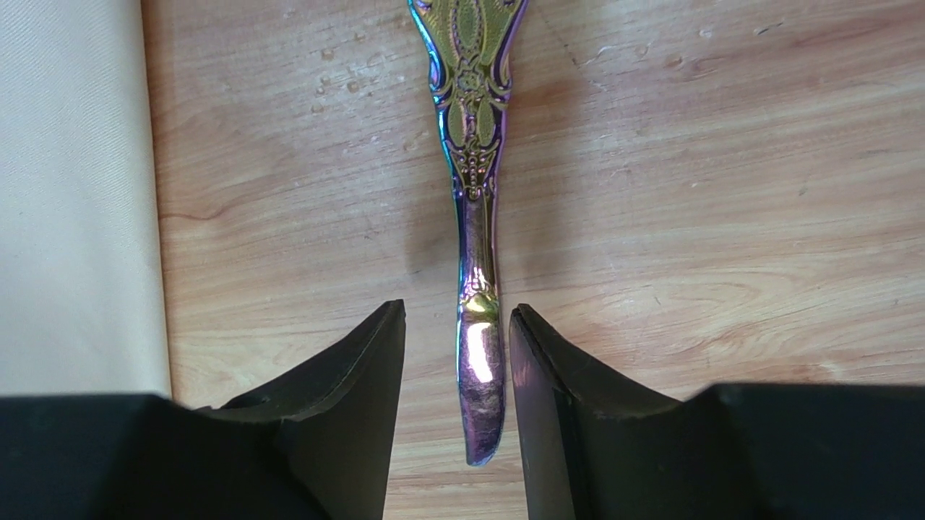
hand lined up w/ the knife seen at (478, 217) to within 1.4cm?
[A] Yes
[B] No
B

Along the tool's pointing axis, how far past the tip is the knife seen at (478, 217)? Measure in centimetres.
1.1cm

